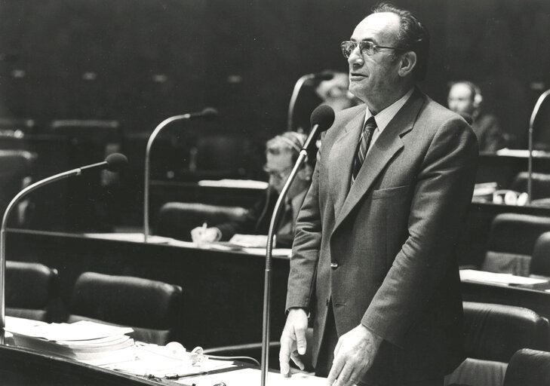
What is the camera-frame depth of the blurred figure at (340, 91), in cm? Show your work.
Edges: (325, 71), (343, 110)
Real size across the line of sight: about 30.6 cm
Apparent size = sqrt((343 - 325)^2 + (110 - 71)^2) = 43 px
Focal length: about 1600 px
Depth = focal length * real size / apparent size = 1600 * 30.6 / 43 = 1138.6 cm
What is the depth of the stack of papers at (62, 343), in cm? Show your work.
Edges: (4, 328), (135, 350)
Real size across the line of sight: about 38.5 cm
Apparent size = sqrt((135 - 4)^2 + (350 - 328)^2) = 133 px
Depth = focal length * real size / apparent size = 1600 * 38.5 / 133 = 463.2 cm
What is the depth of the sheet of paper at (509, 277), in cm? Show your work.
Edges: (459, 273), (548, 282)
Real size across the line of sight: about 32.8 cm
Apparent size = sqrt((548 - 459)^2 + (282 - 273)^2) = 89 px
Depth = focal length * real size / apparent size = 1600 * 32.8 / 89 = 589.7 cm
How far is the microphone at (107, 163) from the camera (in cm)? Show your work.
Edges: (80, 167), (125, 166)
Real size across the line of sight: about 15.9 cm
Apparent size = sqrt((125 - 80)^2 + (167 - 166)^2) = 45 px
Depth = focal length * real size / apparent size = 1600 * 15.9 / 45 = 565.3 cm
